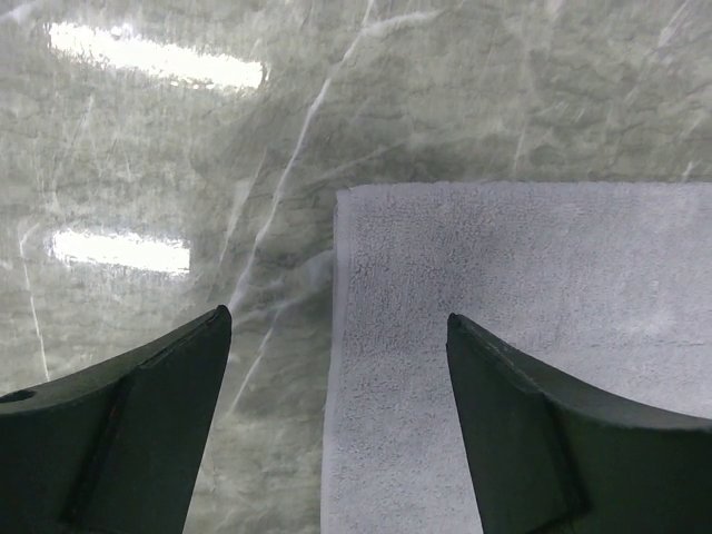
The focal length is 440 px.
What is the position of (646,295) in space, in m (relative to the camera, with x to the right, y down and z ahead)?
(0.147, 0.013, 0.216)

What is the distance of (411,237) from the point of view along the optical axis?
189mm

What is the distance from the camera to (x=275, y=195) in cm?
17.3

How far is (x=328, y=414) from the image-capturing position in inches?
8.29

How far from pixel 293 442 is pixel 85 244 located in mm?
128

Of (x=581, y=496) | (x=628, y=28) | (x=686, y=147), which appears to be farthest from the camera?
(x=686, y=147)

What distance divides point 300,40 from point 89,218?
103 millimetres

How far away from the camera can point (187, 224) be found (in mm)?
171

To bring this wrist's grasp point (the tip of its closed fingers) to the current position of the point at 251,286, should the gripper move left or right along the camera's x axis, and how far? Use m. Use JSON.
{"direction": "left", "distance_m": 0.037}

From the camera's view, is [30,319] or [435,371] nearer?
[30,319]

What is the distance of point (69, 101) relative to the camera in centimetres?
15.0

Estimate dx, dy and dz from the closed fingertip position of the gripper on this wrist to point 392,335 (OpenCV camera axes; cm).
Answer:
(2.3, 1.3, 5.2)

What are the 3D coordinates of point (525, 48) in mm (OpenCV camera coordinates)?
(68, -88, 172)

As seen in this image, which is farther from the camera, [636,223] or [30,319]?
[636,223]

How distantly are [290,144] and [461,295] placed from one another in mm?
100

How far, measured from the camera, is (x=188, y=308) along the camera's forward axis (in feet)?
0.596

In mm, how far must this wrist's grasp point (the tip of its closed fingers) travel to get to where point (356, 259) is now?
45

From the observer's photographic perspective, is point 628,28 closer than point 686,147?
Yes

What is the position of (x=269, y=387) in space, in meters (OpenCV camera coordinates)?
(-0.039, 0.054, 0.200)

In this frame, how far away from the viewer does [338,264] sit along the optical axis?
187 mm

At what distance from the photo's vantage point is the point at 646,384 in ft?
0.772

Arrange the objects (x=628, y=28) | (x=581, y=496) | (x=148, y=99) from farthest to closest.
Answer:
1. (x=628, y=28)
2. (x=148, y=99)
3. (x=581, y=496)

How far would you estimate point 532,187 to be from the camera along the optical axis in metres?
0.191

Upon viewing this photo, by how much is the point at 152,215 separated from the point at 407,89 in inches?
4.34

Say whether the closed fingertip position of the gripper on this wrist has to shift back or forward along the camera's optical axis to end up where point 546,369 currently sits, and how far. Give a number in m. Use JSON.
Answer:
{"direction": "back", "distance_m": 0.054}

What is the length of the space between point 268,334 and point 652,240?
0.188 metres

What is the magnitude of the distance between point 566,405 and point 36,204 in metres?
0.182
